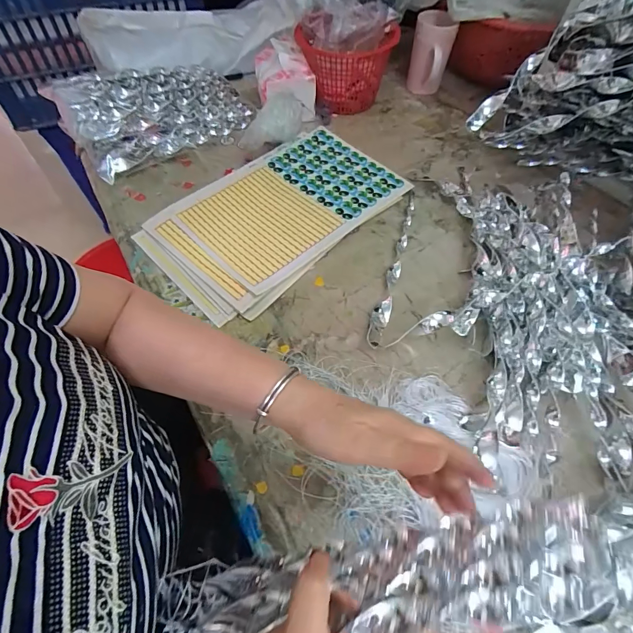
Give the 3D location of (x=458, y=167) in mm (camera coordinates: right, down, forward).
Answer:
(246, -259, 665)

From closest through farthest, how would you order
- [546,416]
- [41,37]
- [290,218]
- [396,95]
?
[546,416], [290,218], [396,95], [41,37]

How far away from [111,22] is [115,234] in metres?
0.454

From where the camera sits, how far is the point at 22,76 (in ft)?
3.207

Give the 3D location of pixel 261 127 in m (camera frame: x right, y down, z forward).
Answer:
(-0.091, -0.314, 0.636)

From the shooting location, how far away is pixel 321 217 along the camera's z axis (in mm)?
577

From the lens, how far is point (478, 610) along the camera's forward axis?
0.668 ft

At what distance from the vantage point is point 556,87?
0.539 metres

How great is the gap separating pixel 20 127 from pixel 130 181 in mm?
733

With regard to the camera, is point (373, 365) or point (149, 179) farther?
point (149, 179)

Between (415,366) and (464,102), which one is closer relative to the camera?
(415,366)

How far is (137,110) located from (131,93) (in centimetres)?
4.1

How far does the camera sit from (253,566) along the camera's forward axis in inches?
11.42

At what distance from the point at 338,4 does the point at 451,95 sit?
313 millimetres

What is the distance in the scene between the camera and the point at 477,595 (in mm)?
205

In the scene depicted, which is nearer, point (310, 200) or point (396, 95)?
point (310, 200)

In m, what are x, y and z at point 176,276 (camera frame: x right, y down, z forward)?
(-0.194, -0.055, 0.530)

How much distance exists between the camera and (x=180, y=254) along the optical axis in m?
0.546

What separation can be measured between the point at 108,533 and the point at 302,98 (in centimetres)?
68.7

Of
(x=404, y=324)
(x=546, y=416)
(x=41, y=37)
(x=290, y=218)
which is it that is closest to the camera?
(x=546, y=416)

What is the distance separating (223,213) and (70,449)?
0.426 meters

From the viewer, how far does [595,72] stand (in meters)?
0.506

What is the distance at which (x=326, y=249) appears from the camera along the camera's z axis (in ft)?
1.811
